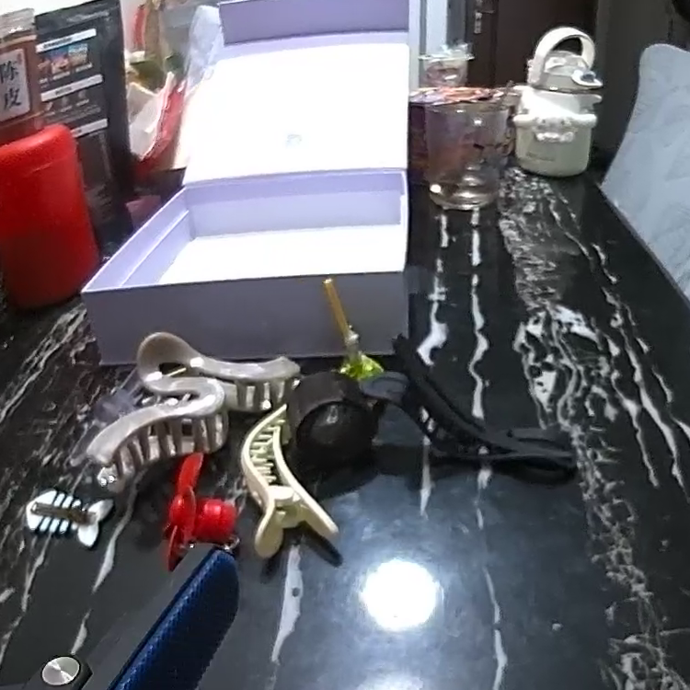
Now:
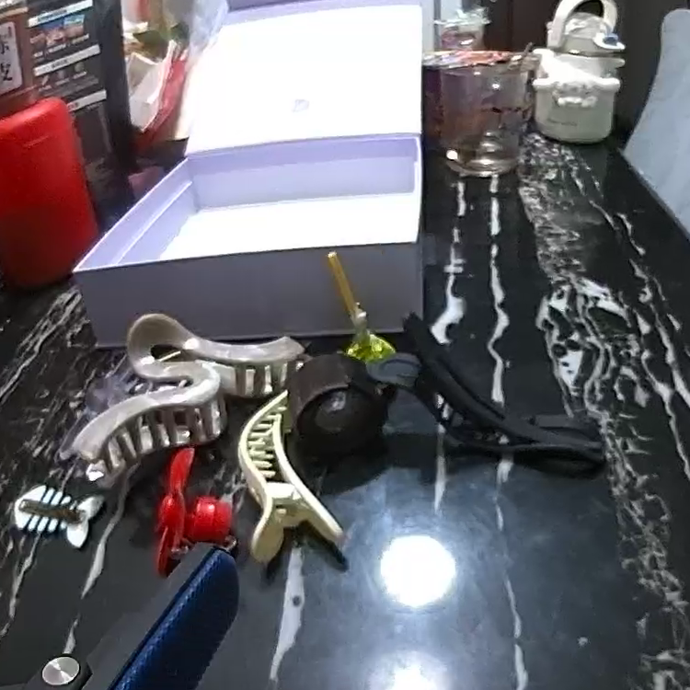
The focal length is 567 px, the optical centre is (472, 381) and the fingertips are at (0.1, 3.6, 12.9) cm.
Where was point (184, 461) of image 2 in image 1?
[193, 466]
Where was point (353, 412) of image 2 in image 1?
[346, 425]
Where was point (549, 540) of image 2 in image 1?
[525, 538]
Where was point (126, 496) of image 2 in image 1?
[134, 500]
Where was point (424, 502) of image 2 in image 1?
[411, 506]
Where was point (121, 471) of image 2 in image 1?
[130, 477]
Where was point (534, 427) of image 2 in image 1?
[512, 439]
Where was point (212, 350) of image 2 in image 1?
[215, 367]
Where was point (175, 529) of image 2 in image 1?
[185, 527]
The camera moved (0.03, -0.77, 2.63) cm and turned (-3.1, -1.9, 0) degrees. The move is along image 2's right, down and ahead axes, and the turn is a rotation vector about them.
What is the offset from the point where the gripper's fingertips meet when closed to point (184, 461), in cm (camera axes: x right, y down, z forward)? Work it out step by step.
In image 1: (193, 466)
Lens distortion: noticeable, but triangulation still works here
With the camera's turn undone = (193, 466) rotated by (3.1, 1.9, 0) degrees = (218, 434)
Shift in x = 218 - 184 = 34 px
Pixels from centre = 218 - 472 = -254 px
Depth = (focal length × move right - pixels from centre × move ahead) / shift = (567 × 0.03 - (-254) × 2.63) / 34 = (17.01 - (-668.02)) / 34 = 685.03 / 34 = 20.1 cm
Right of the camera ≈ -11.3 cm
Down from the camera ≈ 3.1 cm
Offset = (right, down, depth) - fingertips = (-11.3, 3.1, 20.1) - (0.1, 3.6, 12.9) = (-11.4, -0.5, 7.2) cm
Is that point where the fingertips would close? no
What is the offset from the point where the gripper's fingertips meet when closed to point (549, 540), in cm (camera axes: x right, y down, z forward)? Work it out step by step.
In image 1: (525, 538)
Lens distortion: small
With the camera's turn undone = (525, 538) rotated by (3.1, 1.9, 0) degrees = (543, 506)
Shift in y = 506 - 540 = -34 px
Pixels from centre = 506 - 381 = 125 px
Depth = (focal length × move down - pixels from centre × move ahead) / shift = (567 × (-0.77) - 125 × 2.63) / (-34) = (-436.59 - 328.75) / (-34) = -765.34 / (-34) = 22.5 cm
Right of the camera ≈ 3.2 cm
Down from the camera ≈ 6.5 cm
Offset = (right, down, depth) - fingertips = (3.2, 6.5, 22.5) - (0.1, 3.6, 12.9) = (3.1, 2.9, 9.6) cm
Is that point where the fingertips would close? no
